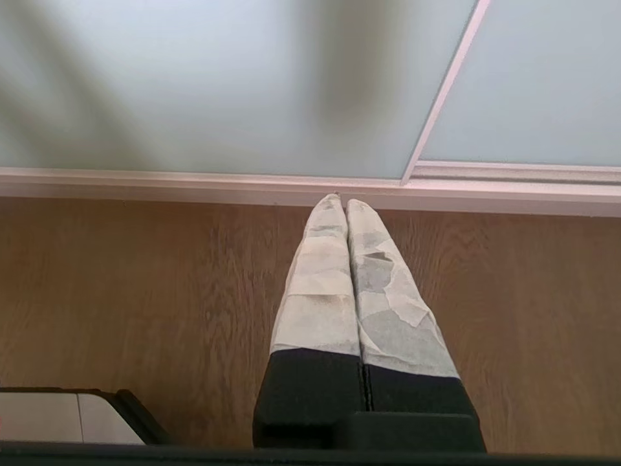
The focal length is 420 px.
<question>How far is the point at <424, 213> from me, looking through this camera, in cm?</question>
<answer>79.4</answer>
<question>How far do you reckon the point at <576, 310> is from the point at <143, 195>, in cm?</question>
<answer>81.4</answer>
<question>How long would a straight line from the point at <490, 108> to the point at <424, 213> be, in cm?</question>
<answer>24.5</answer>
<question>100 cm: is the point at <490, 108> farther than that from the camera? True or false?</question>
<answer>False.</answer>
